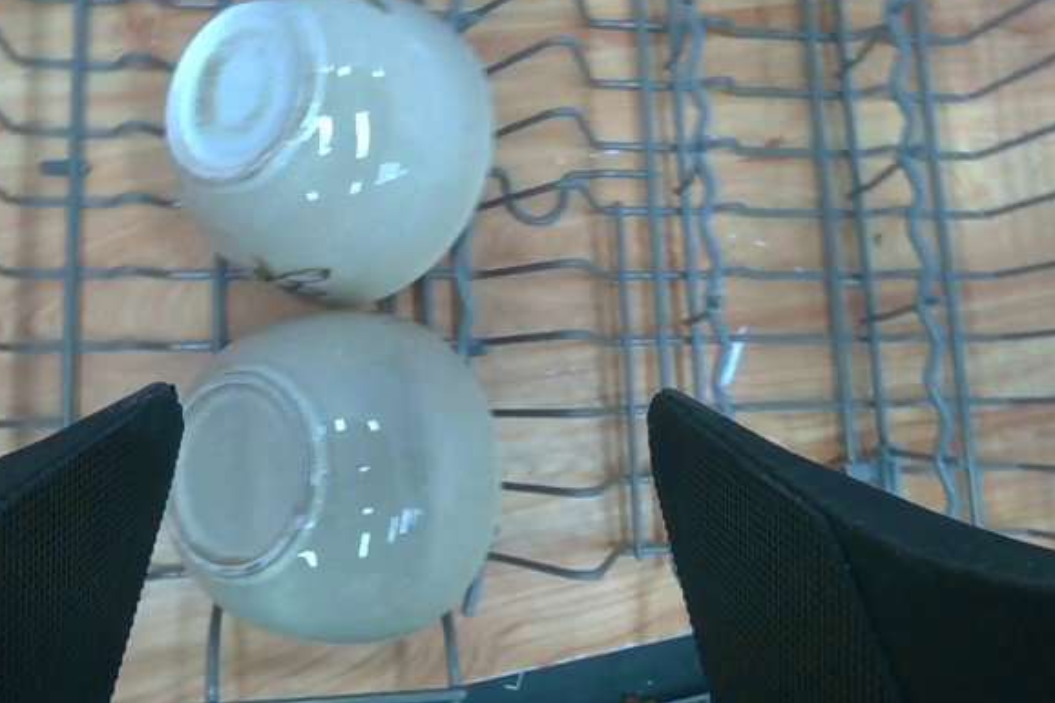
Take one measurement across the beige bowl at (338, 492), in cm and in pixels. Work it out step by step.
Actual span ~ 10.0 cm
Edges: (334, 313), (334, 641)
Span in pixels = 641 - 313 = 328 px
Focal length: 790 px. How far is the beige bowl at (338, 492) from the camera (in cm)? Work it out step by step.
Depth = focal length * actual span / span in pixels = 790 * 10.0 / 328 = 24.1 cm
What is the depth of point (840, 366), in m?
0.352
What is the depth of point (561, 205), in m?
0.344
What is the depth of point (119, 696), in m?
0.296
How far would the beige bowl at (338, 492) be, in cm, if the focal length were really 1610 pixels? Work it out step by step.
Depth = focal length * actual span / span in pixels = 1610 * 10.0 / 328 = 49.1 cm
